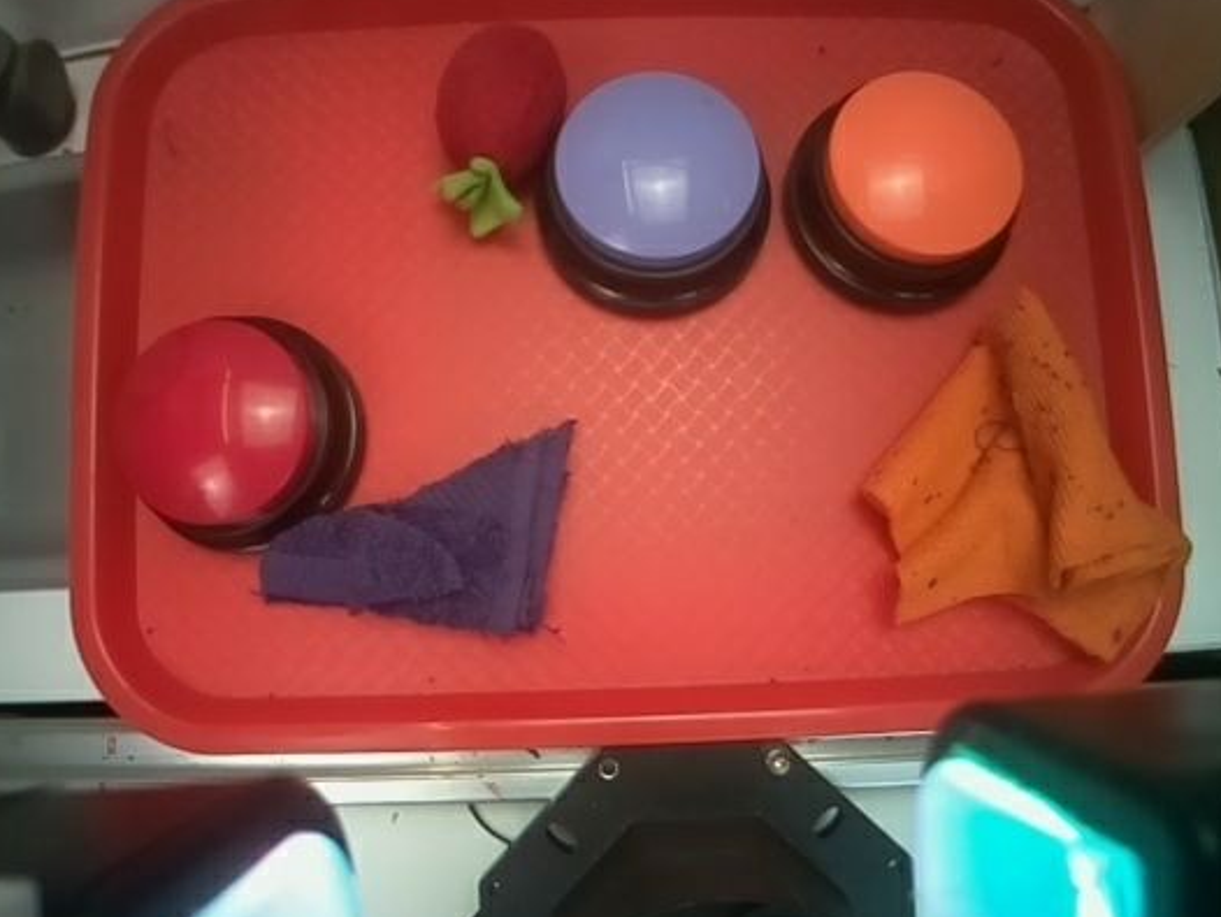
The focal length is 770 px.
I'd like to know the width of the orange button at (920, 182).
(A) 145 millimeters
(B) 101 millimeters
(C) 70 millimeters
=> (C) 70 millimeters
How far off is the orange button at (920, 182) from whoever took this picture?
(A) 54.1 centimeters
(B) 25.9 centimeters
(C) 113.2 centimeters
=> (B) 25.9 centimeters
